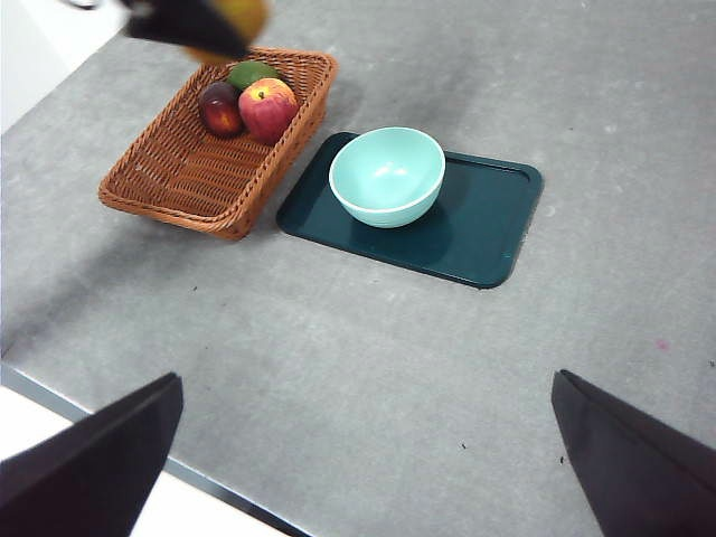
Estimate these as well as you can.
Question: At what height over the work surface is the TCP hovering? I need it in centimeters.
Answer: 30.8 cm

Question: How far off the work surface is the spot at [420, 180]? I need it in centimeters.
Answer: 2.3 cm

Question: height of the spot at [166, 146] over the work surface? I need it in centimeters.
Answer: 4.0 cm

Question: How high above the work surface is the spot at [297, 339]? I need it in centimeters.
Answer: 0.0 cm

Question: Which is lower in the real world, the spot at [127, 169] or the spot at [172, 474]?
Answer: The spot at [172, 474]

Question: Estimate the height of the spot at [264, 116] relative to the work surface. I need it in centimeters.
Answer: 6.2 cm

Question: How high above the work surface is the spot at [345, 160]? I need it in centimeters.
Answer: 5.4 cm

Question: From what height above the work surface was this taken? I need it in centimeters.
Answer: 42.5 cm

